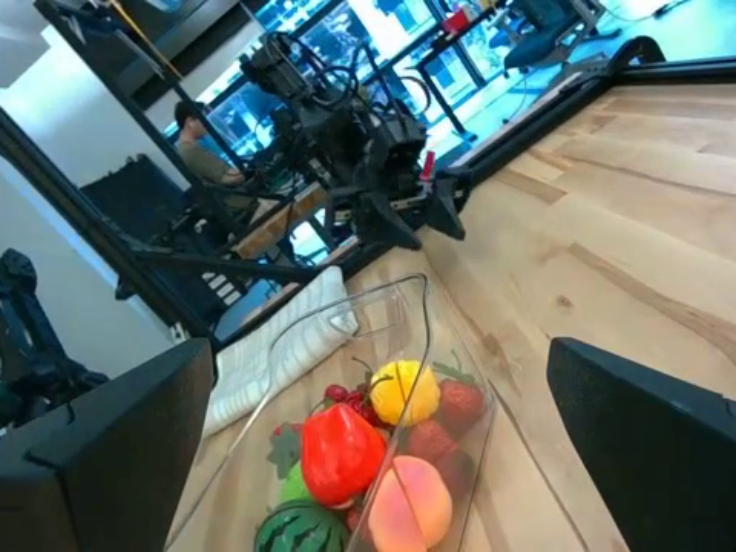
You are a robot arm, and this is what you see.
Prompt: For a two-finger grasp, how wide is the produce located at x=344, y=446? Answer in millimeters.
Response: 54 millimeters.

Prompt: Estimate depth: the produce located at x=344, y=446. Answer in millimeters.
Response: 305 millimeters.

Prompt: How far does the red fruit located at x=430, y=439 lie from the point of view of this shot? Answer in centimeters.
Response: 33.3 centimeters.

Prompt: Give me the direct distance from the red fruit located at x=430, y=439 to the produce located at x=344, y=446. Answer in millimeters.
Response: 63 millimeters.

